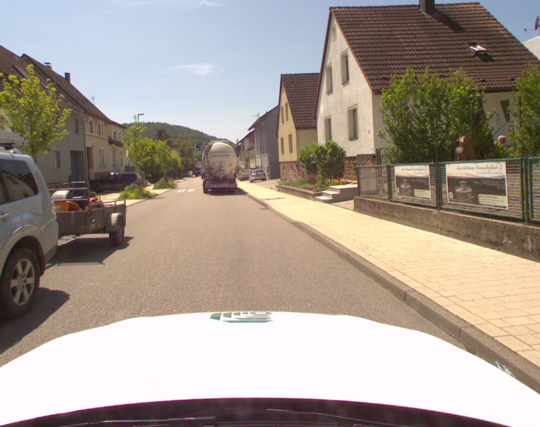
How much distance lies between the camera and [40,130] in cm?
1039

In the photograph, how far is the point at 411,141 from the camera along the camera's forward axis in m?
11.1

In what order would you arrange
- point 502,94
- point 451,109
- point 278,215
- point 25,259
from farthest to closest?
point 502,94, point 278,215, point 451,109, point 25,259

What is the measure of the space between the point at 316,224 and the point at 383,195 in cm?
199

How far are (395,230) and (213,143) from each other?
20.1 meters

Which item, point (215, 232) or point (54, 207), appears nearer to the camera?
point (54, 207)

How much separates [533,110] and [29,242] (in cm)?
1294

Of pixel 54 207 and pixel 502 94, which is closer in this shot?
pixel 54 207

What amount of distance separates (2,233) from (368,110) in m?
14.7

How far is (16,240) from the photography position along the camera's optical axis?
3.99m

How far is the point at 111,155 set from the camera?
1598 inches

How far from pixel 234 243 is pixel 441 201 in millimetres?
4139

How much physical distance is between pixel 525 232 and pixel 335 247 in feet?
9.20

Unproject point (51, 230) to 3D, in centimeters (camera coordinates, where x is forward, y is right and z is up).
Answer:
(495, -298, -23)

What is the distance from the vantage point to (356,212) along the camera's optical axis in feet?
37.2

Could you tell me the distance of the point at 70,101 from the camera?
30319 mm

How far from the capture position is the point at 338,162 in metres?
17.5

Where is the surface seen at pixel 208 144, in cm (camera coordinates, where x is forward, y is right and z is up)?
(2650, -450, 491)

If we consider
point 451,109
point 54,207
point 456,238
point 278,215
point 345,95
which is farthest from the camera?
point 345,95

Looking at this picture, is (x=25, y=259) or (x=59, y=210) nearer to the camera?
(x=25, y=259)

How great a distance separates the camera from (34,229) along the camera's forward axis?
4254mm

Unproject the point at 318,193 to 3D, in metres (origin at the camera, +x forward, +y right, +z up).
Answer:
(15.92, 1.94, 0.85)

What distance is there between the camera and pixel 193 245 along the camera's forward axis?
7.84 metres
